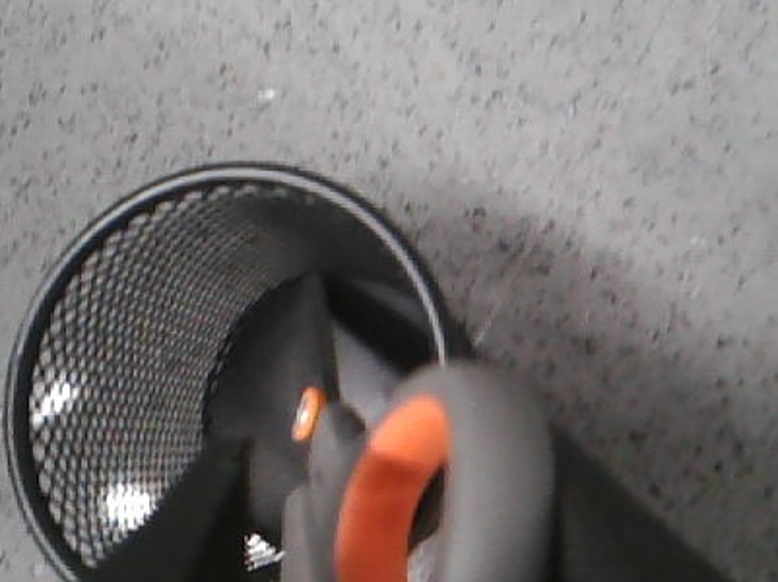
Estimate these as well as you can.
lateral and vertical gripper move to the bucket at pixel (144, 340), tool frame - 54 mm left; 26 mm down
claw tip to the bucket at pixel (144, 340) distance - 115 mm
